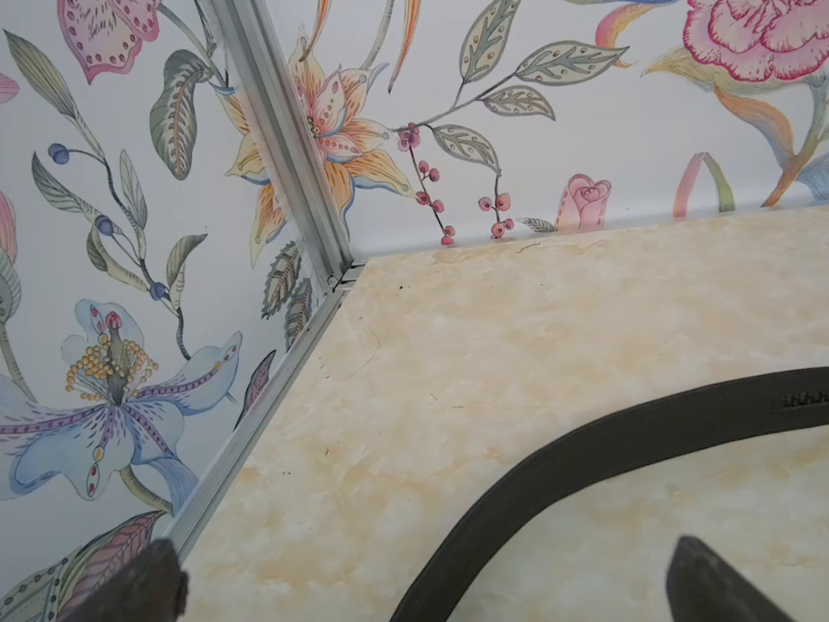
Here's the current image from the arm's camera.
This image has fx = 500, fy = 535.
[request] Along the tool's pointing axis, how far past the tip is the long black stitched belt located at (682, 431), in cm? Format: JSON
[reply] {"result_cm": 12.8}
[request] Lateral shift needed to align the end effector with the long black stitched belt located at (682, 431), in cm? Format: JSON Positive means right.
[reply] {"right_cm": 12.8}
